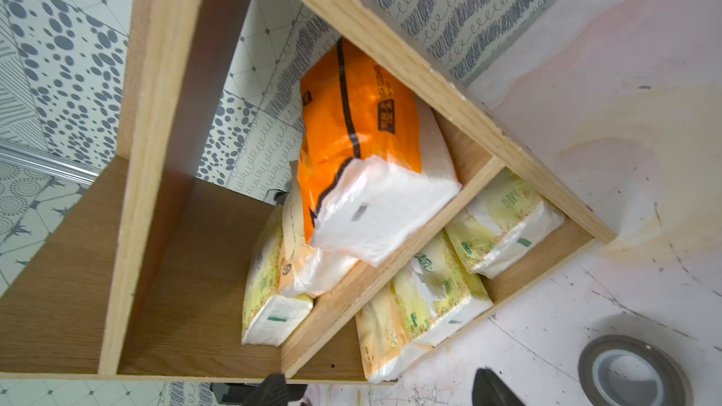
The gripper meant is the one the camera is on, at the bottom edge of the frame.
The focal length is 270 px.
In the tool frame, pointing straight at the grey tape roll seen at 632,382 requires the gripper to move down.
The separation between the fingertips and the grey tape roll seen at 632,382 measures 226 millimetres.
